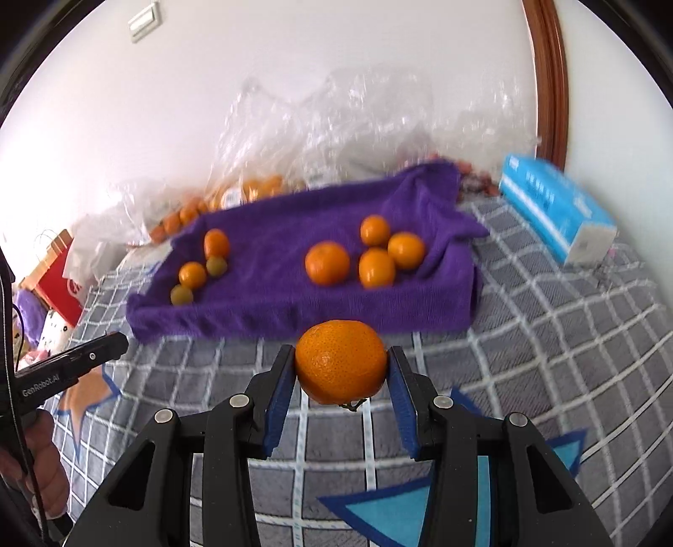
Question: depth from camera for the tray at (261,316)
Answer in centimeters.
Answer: It's about 19.6 cm away.

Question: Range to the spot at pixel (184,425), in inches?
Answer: Estimated at 2.5 in.

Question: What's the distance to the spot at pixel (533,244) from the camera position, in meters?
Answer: Maybe 0.211 m.

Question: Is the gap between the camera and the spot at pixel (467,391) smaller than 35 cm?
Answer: yes

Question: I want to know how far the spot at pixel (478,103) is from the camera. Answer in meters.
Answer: About 0.323 m.

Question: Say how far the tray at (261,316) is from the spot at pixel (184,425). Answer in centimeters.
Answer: Best guess: 13.6 cm.

